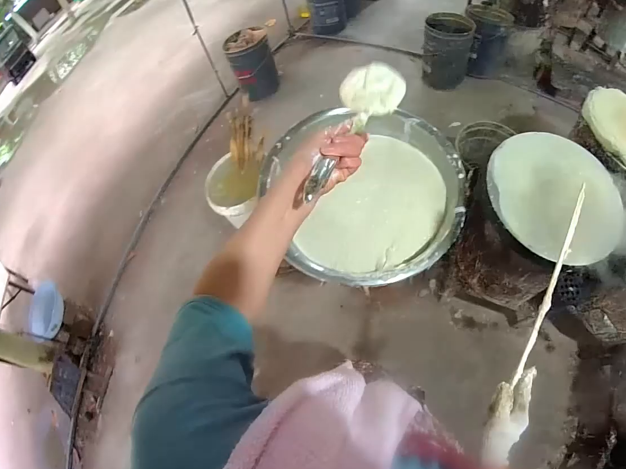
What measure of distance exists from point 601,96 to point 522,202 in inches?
22.38

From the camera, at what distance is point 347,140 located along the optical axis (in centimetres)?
42.9

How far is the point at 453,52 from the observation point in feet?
5.391

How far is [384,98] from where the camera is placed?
20.99 inches

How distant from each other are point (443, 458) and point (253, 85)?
87.95 inches

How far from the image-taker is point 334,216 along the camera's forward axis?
94.6 cm

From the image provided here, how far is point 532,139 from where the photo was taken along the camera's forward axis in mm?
760

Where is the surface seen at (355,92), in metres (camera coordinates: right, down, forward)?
(0.058, -0.239, 0.549)

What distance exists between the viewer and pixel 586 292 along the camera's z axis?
843 mm

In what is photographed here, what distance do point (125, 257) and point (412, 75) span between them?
2028 millimetres

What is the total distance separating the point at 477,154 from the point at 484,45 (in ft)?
3.084

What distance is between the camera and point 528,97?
5.811 feet

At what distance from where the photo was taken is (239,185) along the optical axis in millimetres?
1200

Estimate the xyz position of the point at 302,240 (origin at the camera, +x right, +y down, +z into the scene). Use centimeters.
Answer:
(-2.9, 1.6, 94.9)

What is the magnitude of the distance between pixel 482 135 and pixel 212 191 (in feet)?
3.474

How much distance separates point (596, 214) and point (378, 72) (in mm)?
620

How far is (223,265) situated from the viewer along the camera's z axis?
0.404 metres

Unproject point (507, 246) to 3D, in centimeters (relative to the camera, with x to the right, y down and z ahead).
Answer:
(45.8, 2.1, 73.1)
